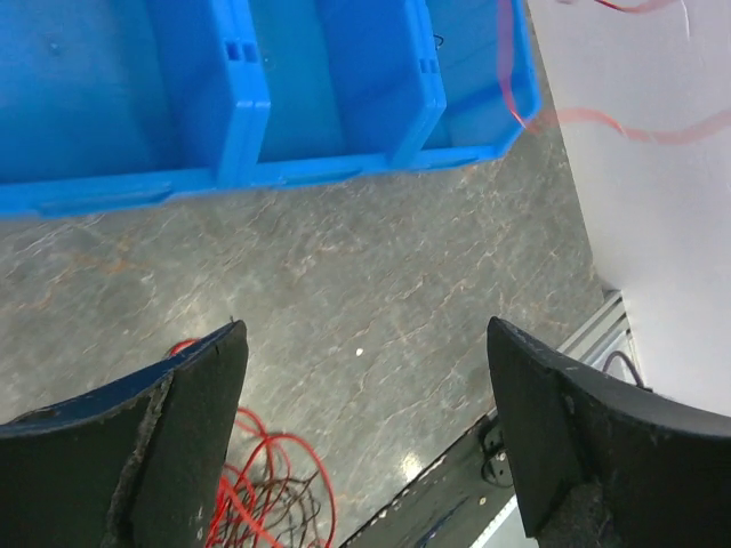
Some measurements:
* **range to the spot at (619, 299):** 744 millimetres
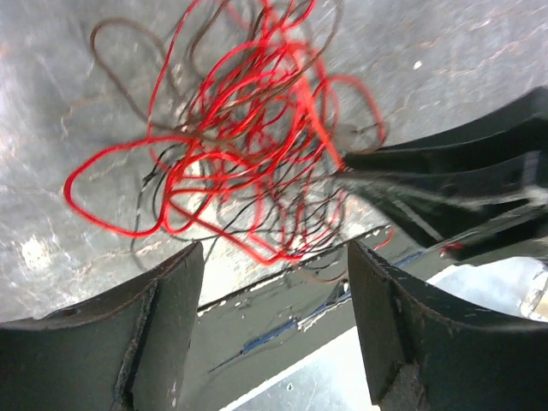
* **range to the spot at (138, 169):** 193 millimetres
